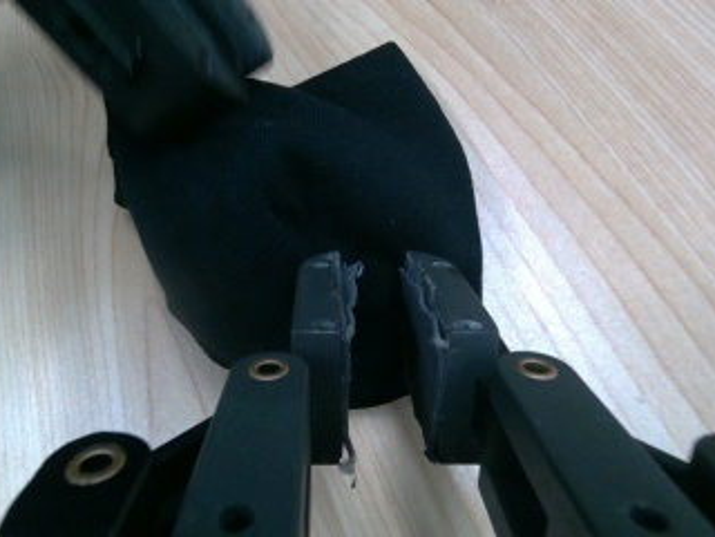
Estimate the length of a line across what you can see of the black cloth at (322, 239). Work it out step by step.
Actual span ≈ 7.0 cm
Edges: (166, 290), (472, 191)
Span in pixels = √((472 - 166)² + (290 - 191)²) = 322 px
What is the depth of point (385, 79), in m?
0.126
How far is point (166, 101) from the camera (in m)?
0.084
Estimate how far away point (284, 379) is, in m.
0.065
